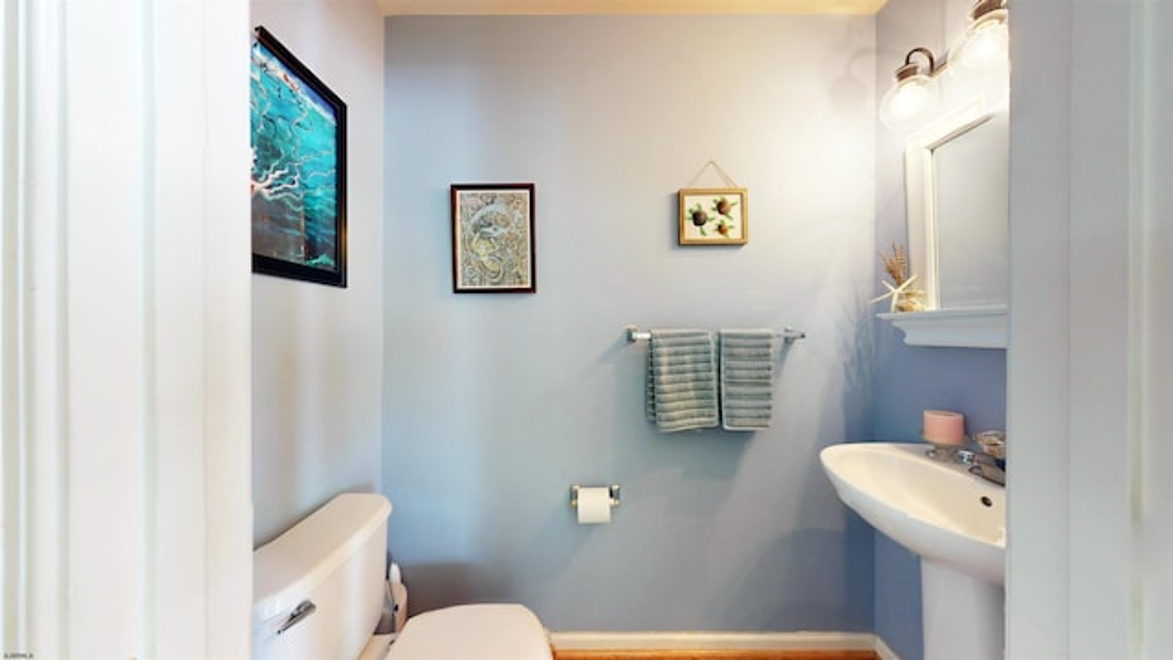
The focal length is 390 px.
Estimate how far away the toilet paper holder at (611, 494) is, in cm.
149.5
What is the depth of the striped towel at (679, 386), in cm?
144.1
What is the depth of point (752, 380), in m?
1.436
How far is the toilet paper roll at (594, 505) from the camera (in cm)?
144.1
